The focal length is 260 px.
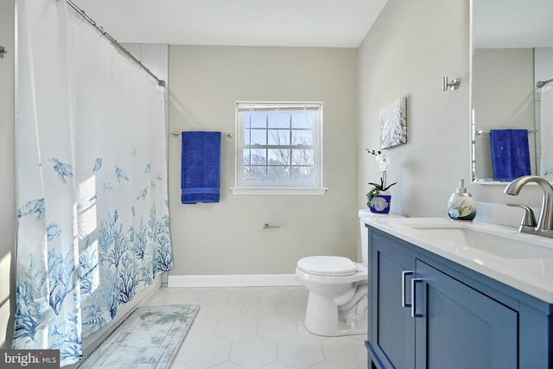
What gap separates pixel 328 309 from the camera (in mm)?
1683

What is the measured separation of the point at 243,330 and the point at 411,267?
52.1 inches

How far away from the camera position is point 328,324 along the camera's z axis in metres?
1.68

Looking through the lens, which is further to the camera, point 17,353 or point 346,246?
point 346,246

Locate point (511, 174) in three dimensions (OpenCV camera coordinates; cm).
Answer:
(85, -3, 92)

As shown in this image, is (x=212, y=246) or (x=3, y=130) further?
(x=212, y=246)

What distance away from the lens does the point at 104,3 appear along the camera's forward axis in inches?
73.4

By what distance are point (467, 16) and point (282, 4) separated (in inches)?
49.0

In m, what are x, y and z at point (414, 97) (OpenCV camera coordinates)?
(0.81, -0.51, 1.51)

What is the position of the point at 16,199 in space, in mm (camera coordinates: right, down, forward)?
(-1082, 61, 1064)

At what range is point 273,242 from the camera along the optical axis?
2.46 meters

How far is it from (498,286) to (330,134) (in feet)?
6.86

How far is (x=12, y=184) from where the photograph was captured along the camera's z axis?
3.47ft

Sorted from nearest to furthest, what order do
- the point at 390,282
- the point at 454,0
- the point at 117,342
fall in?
1. the point at 390,282
2. the point at 454,0
3. the point at 117,342

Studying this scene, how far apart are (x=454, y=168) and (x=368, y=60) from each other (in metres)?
1.42

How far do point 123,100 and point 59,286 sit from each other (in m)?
1.15

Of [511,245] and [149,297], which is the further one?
[149,297]

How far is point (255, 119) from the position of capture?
8.24 feet

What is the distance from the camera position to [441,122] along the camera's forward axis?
1.27 m

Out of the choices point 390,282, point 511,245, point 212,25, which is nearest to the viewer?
point 511,245

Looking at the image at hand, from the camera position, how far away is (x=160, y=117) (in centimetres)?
227

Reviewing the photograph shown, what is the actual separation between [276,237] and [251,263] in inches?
13.5

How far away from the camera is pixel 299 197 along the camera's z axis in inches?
97.2
